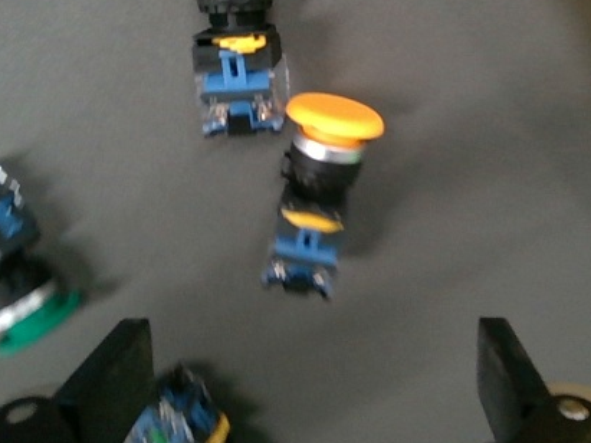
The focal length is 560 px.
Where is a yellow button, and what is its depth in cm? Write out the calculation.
Position in the image: (331, 118)
Edge pixels: (286, 110), (383, 130)
Size in the image = sqrt((383 - 286)**2 + (130 - 110)**2) = 99 px
Physical size ~ 3.8 cm
Distance = focal length * physical size / size in the image = 560 * 3.8 / 99 = 21.5 cm
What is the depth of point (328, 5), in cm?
22.5
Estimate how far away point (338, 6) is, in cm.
22.5
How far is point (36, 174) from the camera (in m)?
0.248
